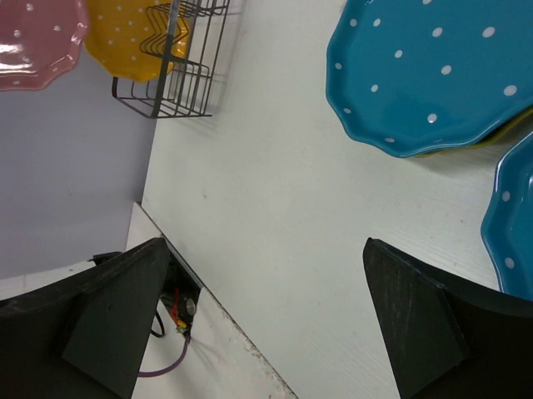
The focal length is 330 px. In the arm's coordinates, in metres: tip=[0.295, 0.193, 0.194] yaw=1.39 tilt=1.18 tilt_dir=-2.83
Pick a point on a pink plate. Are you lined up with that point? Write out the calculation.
Pink plate: pixel (43, 32)
Going straight down, the gripper lands at: (439, 236)
Error right in the image ≈ -0.331 m
Error up in the image ≈ 0.240 m
Image right, in the arm's axes = (cos(yaw), sin(yaw)) = (cos(1.39), sin(1.39)) = (0.180, 0.984)
Image up, in the arm's axes = (-sin(yaw), cos(yaw)) = (-0.984, 0.180)
Move = error right × image right + error up × image up = -0.331 × (0.180, 0.984) + 0.240 × (-0.984, 0.180) = (-0.296, -0.283) m
Target = tip + move = (0.295, 0.193) + (-0.296, -0.283) = (-0.001, -0.090) m
Length of the move = √((-0.296)² + (-0.283)²) = 0.410 m
Lined up (within 0.02 m)? 0.410 ≥ 0.02, so no
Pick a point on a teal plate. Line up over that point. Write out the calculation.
Teal plate: pixel (428, 75)
Going straight down, the gripper lands at: (439, 236)
Error right in the image ≈ 0.011 m (measured parallel to the ground, though from here the point appears left of the landing spot)
Error up in the image ≈ 0.127 m
Image right, in the arm's axes = (cos(yaw), sin(yaw)) = (cos(1.39), sin(1.39)) = (0.180, 0.984)
Image up, in the arm's axes = (-sin(yaw), cos(yaw)) = (-0.984, 0.180)
Move = error right × image right + error up × image up = 0.011 × (0.180, 0.984) + 0.127 × (-0.984, 0.180) = (-0.123, 0.034) m
Target = tip + move = (0.295, 0.193) + (-0.123, 0.034) = (0.172, 0.227) m
Length of the move = √((-0.123)² + 0.034²) = 0.128 m
Lined up before moving (within 0.02 m)? 0.128 ≥ 0.02, so no
